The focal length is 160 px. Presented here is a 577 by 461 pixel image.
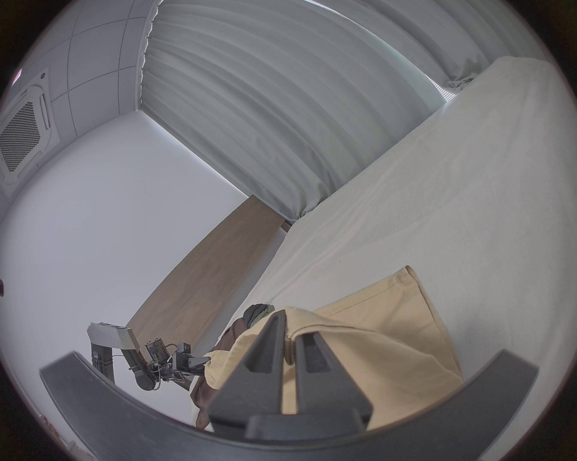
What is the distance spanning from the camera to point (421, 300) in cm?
15.4

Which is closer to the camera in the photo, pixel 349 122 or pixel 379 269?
pixel 379 269

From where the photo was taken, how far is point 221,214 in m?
1.251

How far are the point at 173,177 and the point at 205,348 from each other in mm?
1368

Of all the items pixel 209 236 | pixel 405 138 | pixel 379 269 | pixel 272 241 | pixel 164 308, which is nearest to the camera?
pixel 379 269

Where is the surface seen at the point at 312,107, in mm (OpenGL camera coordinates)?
(148, 719, -758)

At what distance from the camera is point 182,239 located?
100.9 cm

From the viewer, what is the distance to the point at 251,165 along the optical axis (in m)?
1.212

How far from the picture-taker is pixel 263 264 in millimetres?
1172

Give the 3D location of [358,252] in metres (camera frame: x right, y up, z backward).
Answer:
(0.182, -0.055, -0.376)

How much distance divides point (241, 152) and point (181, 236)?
2.645ft

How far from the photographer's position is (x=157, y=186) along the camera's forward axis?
41.84 inches

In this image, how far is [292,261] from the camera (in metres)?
0.742

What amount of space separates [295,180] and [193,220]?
0.859 m

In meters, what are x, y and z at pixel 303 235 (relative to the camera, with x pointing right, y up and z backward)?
(0.095, -0.023, -0.917)

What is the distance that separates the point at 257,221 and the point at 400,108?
1.254 m

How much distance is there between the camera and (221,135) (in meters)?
1.110

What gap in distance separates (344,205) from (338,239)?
0.251 metres

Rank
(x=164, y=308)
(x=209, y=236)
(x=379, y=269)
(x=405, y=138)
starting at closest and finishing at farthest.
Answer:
(x=379, y=269) → (x=405, y=138) → (x=164, y=308) → (x=209, y=236)

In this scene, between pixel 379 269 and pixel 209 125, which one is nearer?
pixel 379 269

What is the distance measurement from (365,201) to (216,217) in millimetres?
1104

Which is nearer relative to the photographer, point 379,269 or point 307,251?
point 379,269

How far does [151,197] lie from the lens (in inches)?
39.71
